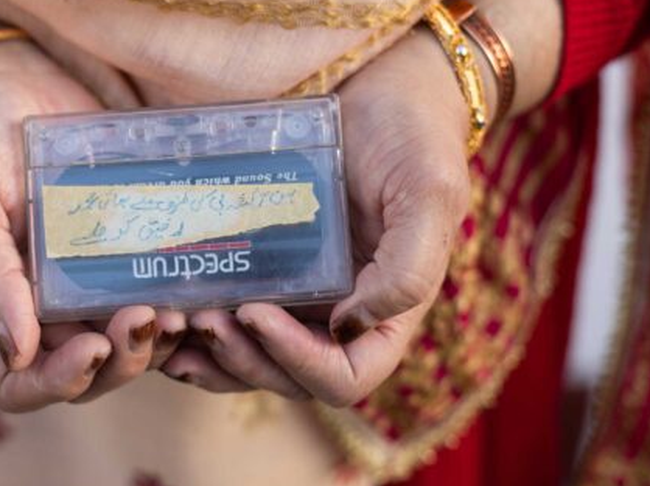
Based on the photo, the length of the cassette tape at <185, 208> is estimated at 108 mm.
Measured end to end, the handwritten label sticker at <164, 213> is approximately 93 mm.
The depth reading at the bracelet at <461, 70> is 621 mm.
